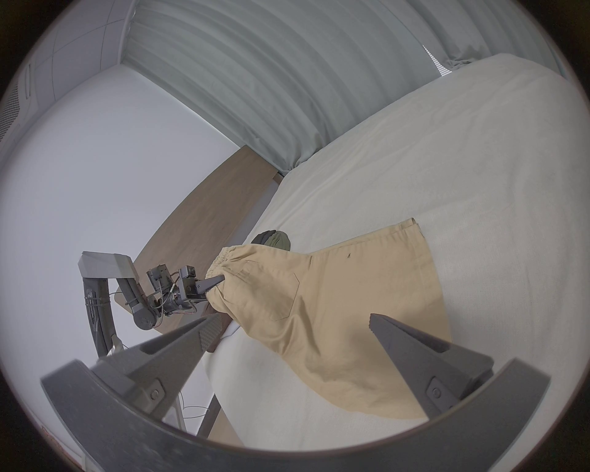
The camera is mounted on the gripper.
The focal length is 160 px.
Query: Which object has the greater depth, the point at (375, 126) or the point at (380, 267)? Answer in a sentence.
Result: Of the point at (375, 126) and the point at (380, 267), the more distant from the viewpoint is the point at (375, 126).
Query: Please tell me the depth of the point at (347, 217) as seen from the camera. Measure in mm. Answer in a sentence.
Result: The photo places the point at (347, 217) at a depth of 382 mm.
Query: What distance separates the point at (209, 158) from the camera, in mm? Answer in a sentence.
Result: From the viewpoint of this photo, the point at (209, 158) is 1116 mm away.
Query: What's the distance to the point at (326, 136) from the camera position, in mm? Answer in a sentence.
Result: From the lens, the point at (326, 136) is about 1053 mm away.
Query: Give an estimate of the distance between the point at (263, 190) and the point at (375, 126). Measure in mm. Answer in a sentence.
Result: The point at (263, 190) and the point at (375, 126) are 925 mm apart.
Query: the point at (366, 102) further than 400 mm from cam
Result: yep
